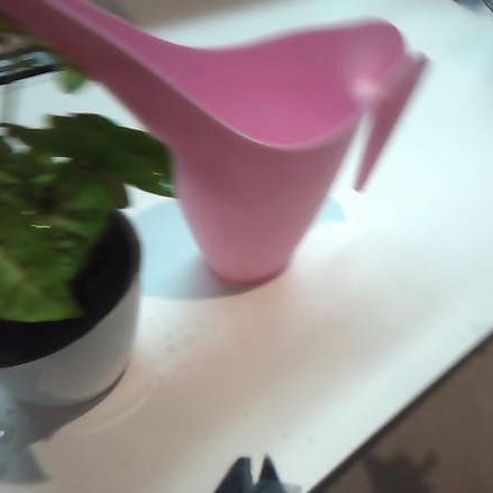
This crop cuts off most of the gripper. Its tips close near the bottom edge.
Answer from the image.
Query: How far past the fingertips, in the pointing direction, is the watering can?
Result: 34.9 cm.
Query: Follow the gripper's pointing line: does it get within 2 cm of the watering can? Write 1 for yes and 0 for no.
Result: 0
